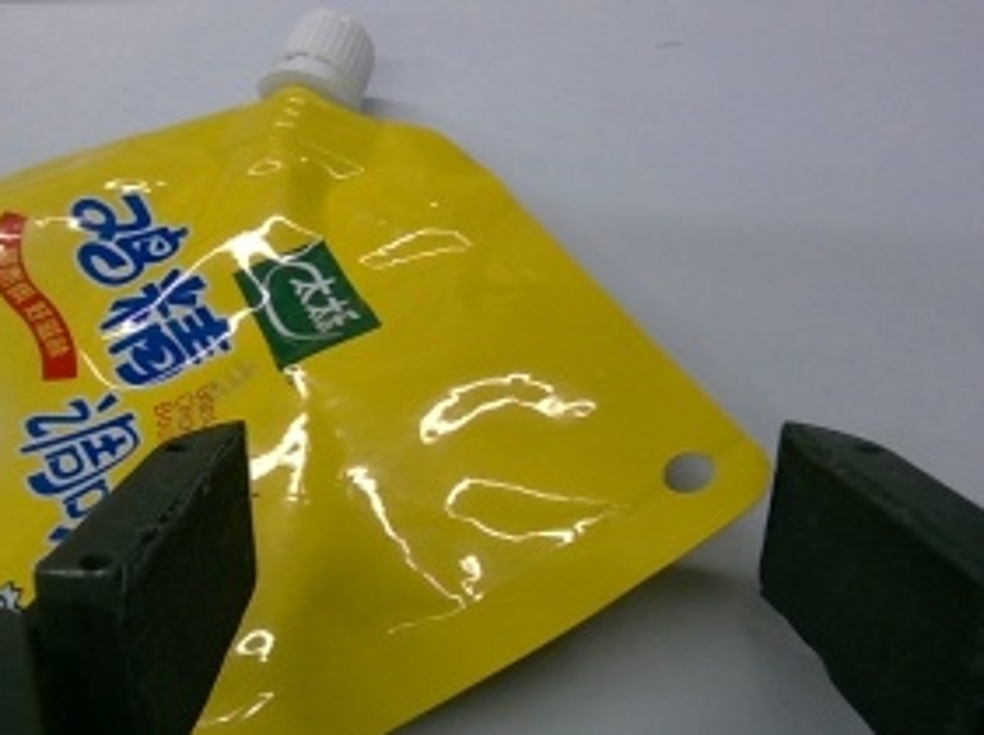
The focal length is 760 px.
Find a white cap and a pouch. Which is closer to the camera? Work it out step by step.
White cap: at (320, 50), depth ≈ 16.2 cm
Pouch: at (229, 316), depth ≈ 13.9 cm
Comparison: 13.9 < 16.2
Answer: pouch
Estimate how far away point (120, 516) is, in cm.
7.1
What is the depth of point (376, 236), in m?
0.145
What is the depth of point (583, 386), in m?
0.120
